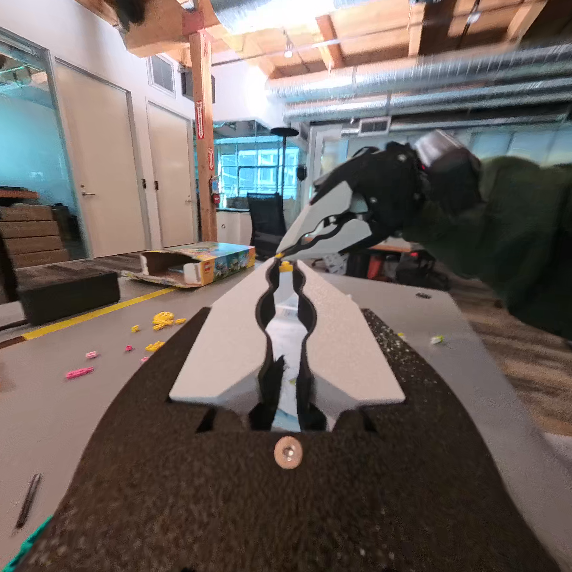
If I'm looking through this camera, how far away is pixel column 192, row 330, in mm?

Approximately 84 millimeters.

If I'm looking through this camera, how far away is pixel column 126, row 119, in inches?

Approximately 143.6 inches.

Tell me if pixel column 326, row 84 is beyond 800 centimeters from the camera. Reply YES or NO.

NO.

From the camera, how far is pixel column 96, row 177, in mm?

Approximately 3424 millimeters.

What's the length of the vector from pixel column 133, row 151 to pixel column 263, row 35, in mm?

Approximately 2771 millimeters.

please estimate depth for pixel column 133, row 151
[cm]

Approximately 382.5 centimeters.

